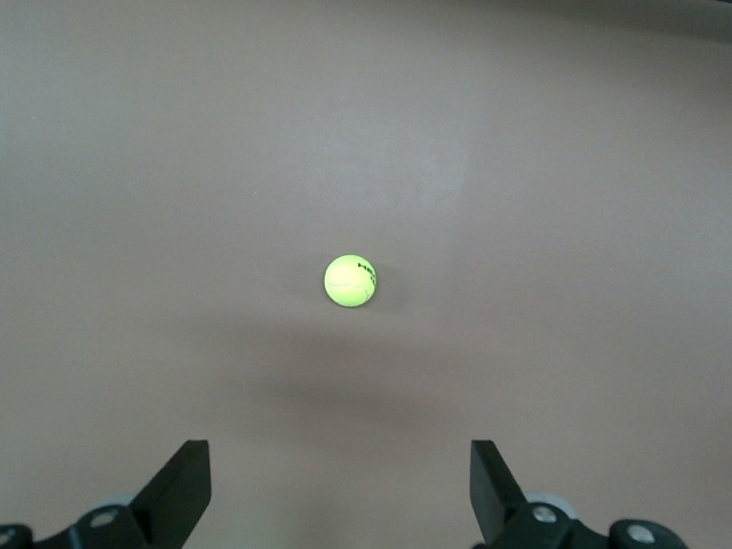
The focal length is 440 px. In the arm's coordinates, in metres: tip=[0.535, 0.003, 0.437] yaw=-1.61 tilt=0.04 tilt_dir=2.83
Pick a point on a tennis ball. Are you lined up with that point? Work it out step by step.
Tennis ball: pixel (349, 275)
Where the gripper would land: (365, 288)
Error right in the picture ≈ -0.019 m
Error up in the picture ≈ 0.018 m
Picture right, in the arm's axes = (cos(yaw), sin(yaw)) = (cos(-1.61), sin(-1.61)) = (-0.039, -0.999)
Picture up, in the arm's axes = (-sin(yaw), cos(yaw)) = (0.999, -0.039)
Move = error right × picture right + error up × picture up = -0.019 × (-0.039, -0.999) + 0.018 × (0.999, -0.039) = (0.019, 0.018) m
Goal = tip + move = (0.535, 0.003) + (0.019, 0.018) = (0.554, 0.021) m
Distance to move = √(0.019² + 0.018²) = 0.026 m
Lined up (within 0.02 m)? 0.026 ≥ 0.02, so no
